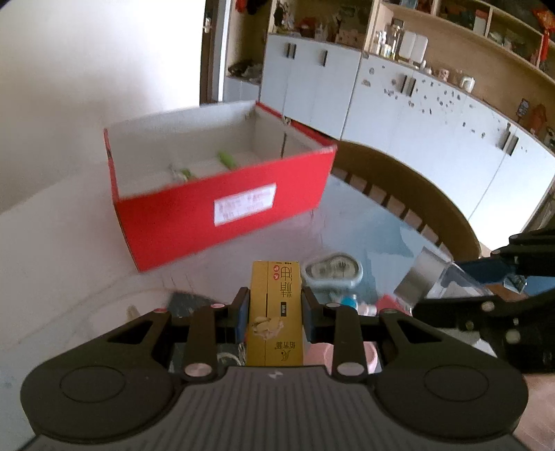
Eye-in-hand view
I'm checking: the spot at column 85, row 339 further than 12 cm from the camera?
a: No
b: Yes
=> b: Yes
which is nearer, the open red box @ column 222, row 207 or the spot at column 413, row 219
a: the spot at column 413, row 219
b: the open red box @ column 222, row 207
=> b: the open red box @ column 222, row 207
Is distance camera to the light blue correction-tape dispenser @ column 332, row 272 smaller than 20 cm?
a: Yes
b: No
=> b: No
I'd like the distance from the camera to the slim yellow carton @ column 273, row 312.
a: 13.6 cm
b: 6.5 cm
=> a: 13.6 cm
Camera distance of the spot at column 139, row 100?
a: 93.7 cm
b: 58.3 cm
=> a: 93.7 cm
